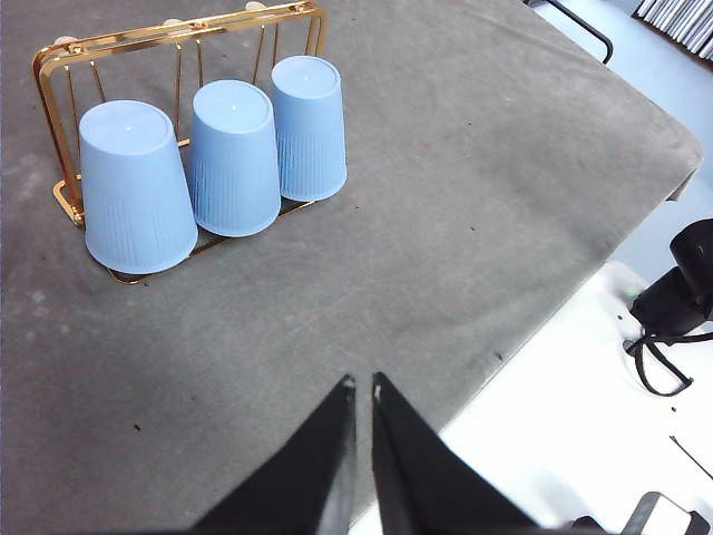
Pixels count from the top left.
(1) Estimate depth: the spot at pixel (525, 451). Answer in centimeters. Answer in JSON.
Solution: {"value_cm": 44.2}
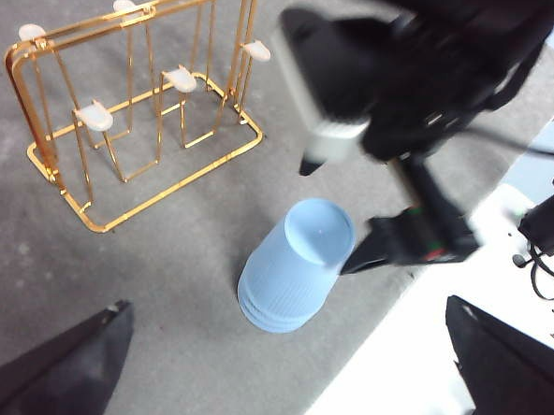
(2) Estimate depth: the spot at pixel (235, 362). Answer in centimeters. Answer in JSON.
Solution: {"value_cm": 40.3}
